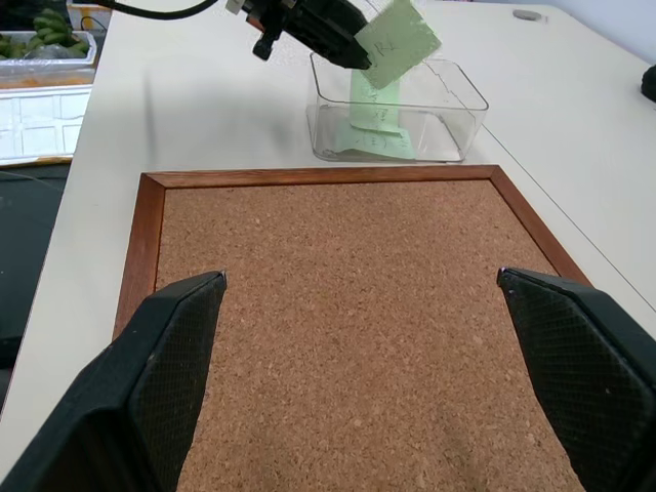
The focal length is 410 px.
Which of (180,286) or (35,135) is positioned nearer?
(180,286)

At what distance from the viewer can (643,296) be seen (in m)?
0.282

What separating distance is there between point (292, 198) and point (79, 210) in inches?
5.66

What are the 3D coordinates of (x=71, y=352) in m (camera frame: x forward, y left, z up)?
(0.203, 0.127, -0.054)

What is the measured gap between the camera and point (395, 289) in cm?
24.5

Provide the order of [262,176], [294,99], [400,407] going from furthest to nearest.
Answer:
[294,99] → [262,176] → [400,407]

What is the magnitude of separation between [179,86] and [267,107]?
0.303 ft

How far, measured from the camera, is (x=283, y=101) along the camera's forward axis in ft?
1.310

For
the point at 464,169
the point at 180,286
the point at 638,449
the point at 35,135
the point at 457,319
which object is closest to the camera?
the point at 638,449

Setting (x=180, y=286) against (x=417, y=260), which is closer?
(x=180, y=286)

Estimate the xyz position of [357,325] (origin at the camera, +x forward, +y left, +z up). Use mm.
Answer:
(225, -19, -44)

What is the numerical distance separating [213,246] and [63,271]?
8.7cm

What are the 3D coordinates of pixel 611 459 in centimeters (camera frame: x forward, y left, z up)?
(6.4, -4.6, -3.4)

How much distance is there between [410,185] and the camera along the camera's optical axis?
0.321m

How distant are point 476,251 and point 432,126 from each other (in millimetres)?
128

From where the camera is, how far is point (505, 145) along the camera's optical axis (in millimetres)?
409

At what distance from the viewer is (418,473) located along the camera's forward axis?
0.578 ft

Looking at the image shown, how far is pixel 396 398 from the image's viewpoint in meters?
0.199

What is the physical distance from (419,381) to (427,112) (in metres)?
0.222

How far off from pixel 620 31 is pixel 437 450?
873mm

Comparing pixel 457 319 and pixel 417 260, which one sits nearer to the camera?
pixel 457 319

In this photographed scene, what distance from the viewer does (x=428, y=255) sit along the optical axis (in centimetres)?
26.9

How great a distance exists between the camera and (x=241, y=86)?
1.346 ft
